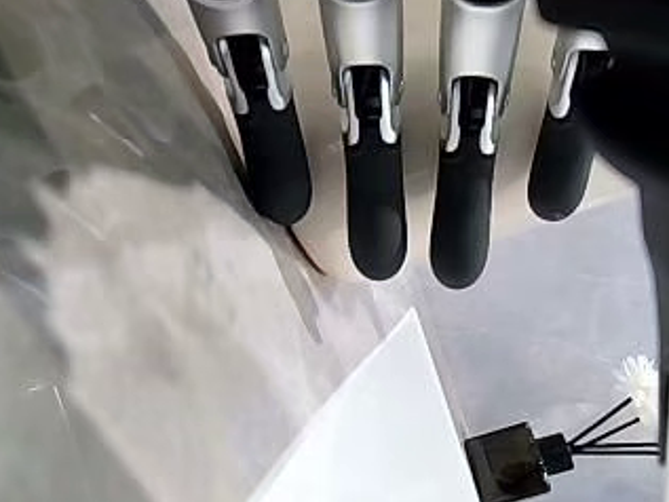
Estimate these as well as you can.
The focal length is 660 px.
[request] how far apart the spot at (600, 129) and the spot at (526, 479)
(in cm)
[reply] 39.8
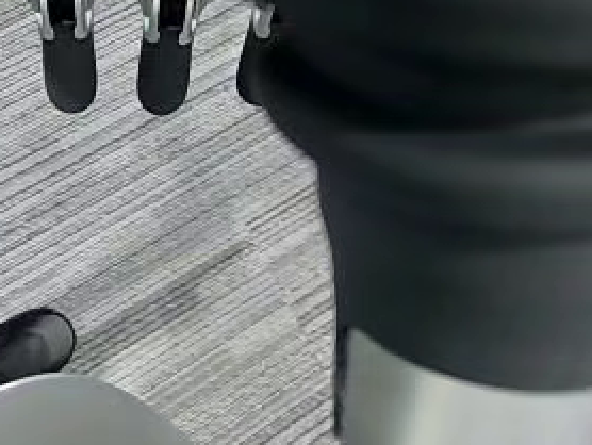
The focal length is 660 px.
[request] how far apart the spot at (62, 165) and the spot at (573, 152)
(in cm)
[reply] 57.5
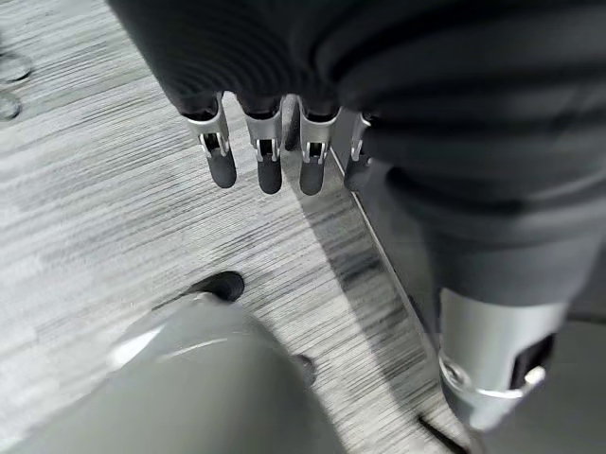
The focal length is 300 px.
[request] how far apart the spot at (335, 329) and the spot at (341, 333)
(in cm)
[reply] 1.5
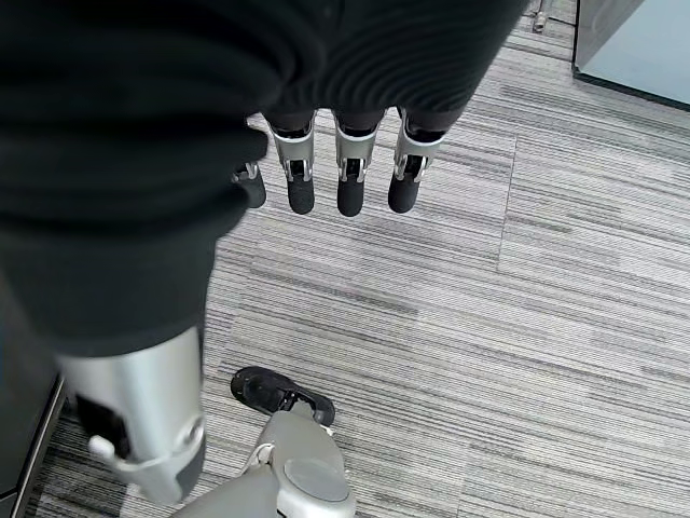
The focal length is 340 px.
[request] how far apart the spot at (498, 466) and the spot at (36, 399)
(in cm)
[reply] 64.7
